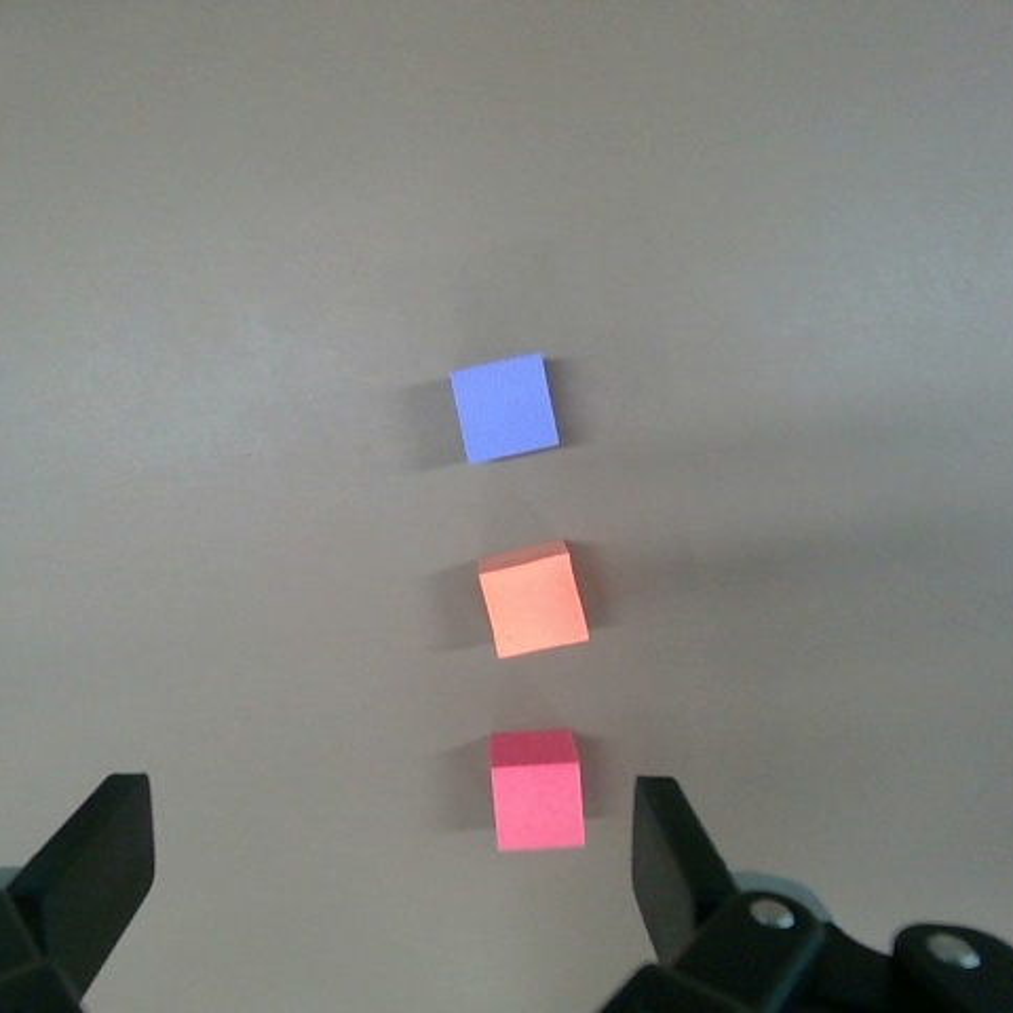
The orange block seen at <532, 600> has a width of 61 mm.
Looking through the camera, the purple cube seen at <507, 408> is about 530 mm away.
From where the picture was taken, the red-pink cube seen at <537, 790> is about 567 mm away.
